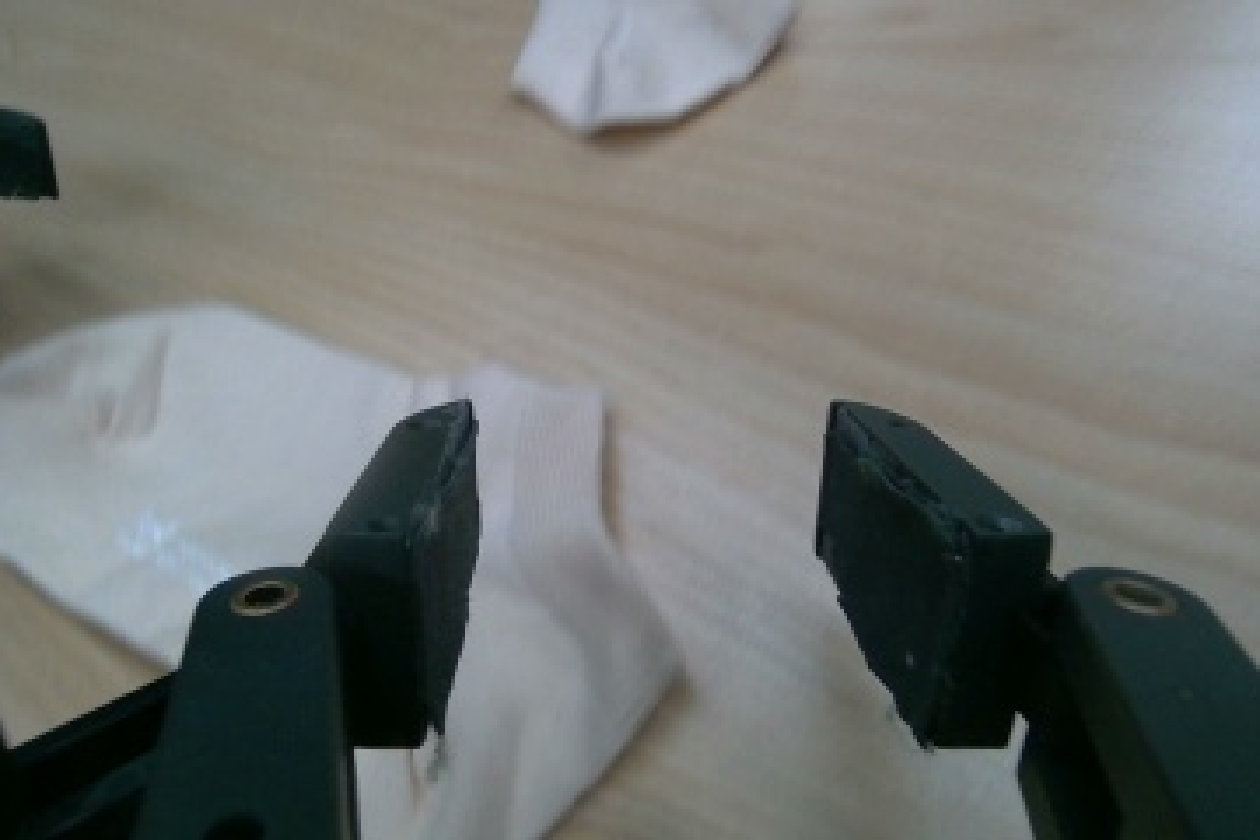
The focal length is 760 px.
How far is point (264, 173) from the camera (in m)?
0.249
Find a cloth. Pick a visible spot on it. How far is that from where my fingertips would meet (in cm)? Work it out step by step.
Where the fingertips would meet: pixel (650, 463), depth: about 11.2 cm
Cloth: pixel (631, 61), depth: about 21.4 cm
Ahead = object depth - fingertip depth = 21.4 - 11.2 = 10.2 cm
Right of the fingertips: about 0.3 cm
Down from the fingertips: about -10.7 cm
Distance = sqrt(ahead^2 + right^2 + down^2) = sqrt(10.2^2 + 0.3^2 + (-10.7)^2) = 14.8 cm
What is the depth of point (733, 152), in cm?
19.9
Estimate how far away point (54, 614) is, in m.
0.172
